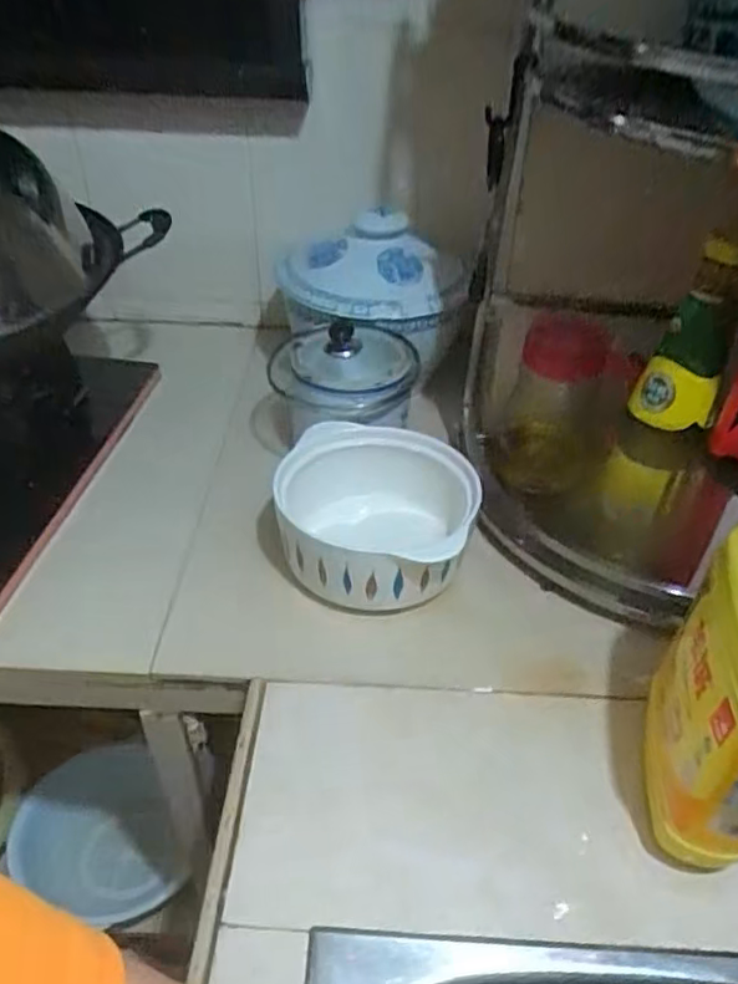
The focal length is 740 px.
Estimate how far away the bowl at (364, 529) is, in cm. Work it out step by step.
Edge pixels: (272, 501), (481, 501)
Actual size ~ 18.3 cm
Apparent size = 481 - 272 = 209 px
Distance = focal length * actual size / apparent size = 740 * 18.3 / 209 = 64.8 cm
